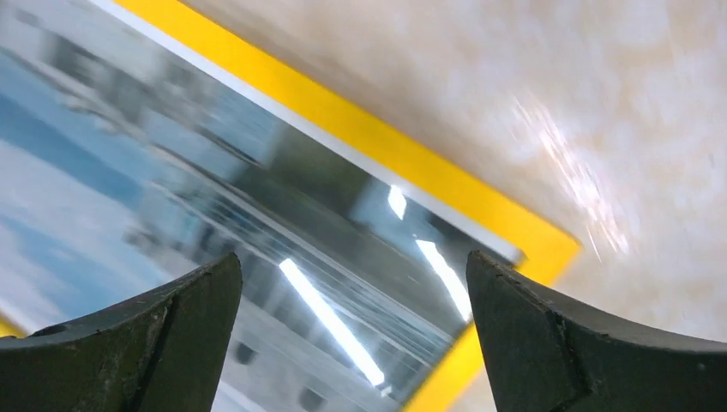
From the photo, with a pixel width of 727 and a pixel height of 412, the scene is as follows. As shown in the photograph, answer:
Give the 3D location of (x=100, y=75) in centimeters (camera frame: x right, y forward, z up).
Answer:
(-18.6, 25.9, 9.4)

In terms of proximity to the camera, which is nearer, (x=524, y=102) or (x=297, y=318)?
(x=524, y=102)

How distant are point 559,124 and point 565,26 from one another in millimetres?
49

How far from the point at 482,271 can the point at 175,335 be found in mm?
98

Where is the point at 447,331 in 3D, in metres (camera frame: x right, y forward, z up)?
(0.054, 0.239, -0.079)

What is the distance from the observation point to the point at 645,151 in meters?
0.192

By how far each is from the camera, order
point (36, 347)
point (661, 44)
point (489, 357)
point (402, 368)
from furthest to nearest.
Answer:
point (402, 368) > point (661, 44) > point (489, 357) > point (36, 347)

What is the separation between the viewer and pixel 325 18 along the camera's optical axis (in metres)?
0.217

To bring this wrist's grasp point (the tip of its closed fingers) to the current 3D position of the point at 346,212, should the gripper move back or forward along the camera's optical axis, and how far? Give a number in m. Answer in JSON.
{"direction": "forward", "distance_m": 0.085}

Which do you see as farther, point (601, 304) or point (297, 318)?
point (297, 318)

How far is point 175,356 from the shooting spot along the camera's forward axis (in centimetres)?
9.4

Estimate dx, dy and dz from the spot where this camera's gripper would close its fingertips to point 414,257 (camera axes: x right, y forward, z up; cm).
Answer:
(3.6, 8.4, -1.0)

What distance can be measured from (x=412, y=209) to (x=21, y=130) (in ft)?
1.003

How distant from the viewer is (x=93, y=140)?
0.888 ft

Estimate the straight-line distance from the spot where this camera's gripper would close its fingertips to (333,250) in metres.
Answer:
0.097

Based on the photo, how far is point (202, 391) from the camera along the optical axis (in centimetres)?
11.1

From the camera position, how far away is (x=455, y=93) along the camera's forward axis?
20.9 cm

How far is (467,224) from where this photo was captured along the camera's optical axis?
0.722 ft

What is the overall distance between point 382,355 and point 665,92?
22.3 cm

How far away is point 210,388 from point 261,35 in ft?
0.650

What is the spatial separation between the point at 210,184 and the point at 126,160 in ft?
0.236

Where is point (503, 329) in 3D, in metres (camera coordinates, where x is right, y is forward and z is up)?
(0.042, 0.112, -0.036)

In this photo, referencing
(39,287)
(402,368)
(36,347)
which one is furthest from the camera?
(39,287)

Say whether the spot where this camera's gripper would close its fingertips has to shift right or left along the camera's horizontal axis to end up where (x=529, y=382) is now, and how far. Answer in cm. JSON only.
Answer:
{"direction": "right", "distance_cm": 4.7}

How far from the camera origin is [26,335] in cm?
33.4

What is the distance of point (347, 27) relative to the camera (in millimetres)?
215

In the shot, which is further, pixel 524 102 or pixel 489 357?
pixel 524 102
